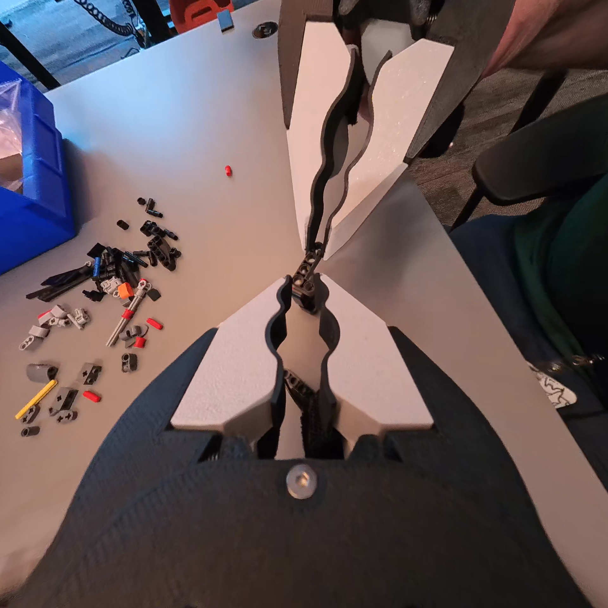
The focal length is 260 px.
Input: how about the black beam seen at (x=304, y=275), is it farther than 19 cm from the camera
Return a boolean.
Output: False
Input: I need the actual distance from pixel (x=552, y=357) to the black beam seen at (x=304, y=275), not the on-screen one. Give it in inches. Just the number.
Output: 8.7
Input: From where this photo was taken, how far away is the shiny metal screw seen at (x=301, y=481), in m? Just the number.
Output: 0.052
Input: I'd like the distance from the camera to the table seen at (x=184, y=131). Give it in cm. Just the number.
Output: 30.2
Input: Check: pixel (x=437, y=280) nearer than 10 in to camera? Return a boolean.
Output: True
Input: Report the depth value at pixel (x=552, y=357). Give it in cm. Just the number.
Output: 20.8
